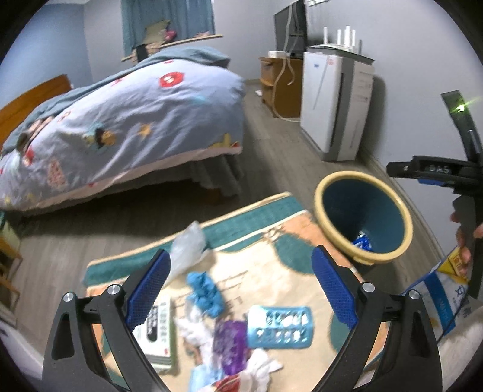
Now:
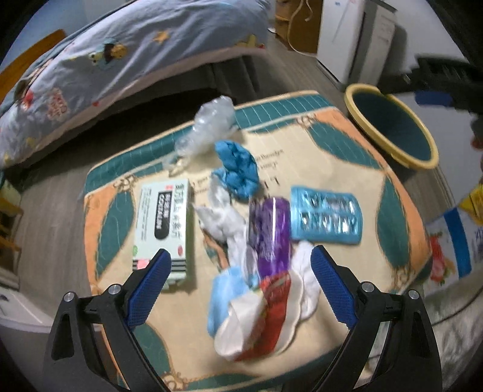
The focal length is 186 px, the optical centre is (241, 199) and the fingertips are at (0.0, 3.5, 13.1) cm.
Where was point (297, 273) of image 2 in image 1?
[249, 373]
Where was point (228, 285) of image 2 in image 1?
[200, 375]
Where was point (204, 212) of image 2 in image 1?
[182, 327]
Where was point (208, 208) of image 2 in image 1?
[186, 321]
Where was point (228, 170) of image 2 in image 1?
[199, 296]
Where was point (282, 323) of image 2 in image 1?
out of view
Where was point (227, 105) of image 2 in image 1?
[199, 233]
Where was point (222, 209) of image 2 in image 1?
[195, 324]
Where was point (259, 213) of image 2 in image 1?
[222, 330]
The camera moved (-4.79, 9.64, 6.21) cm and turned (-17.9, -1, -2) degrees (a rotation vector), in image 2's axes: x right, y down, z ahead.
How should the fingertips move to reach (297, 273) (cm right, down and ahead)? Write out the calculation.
Match in image 1: (249, 373)
Lens distortion: too large to triangulate
Depth by eye ≈ 15.8 cm
Right of the camera ≈ 5.2 cm
Down from the camera ≈ 7.0 cm
From the fingertips = (right, down, depth) − fingertips = (5.2, 7.0, 15.8) − (0.0, 3.5, 13.1) = (5.2, 3.5, 2.7) cm
Between the fingers? no
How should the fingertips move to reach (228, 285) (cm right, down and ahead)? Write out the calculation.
Match in image 1: (200, 375)
Lens distortion: too large to triangulate
Depth by eye ≈ 16.8 cm
Right of the camera ≈ -1.3 cm
Down from the camera ≈ 8.4 cm
From the fingertips = (right, down, depth) − fingertips = (-1.3, 8.4, 16.8) − (0.0, 3.5, 13.1) = (-1.3, 4.9, 3.7) cm
Between the fingers? no
